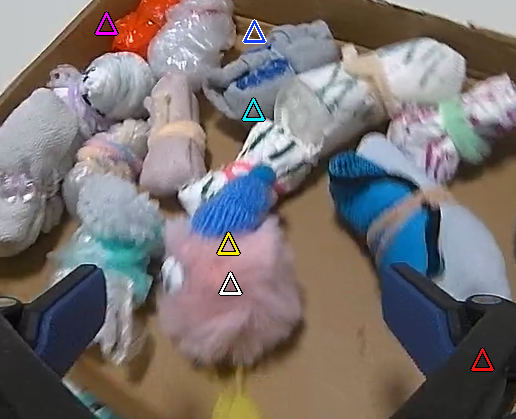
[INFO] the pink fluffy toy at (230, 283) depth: 20.5 cm
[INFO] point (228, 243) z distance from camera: 21.2 cm
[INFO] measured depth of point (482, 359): 7.5 cm
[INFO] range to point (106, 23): 32.6 cm
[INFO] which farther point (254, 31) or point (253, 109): Point (254, 31)
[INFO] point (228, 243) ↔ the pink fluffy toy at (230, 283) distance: 1.6 cm
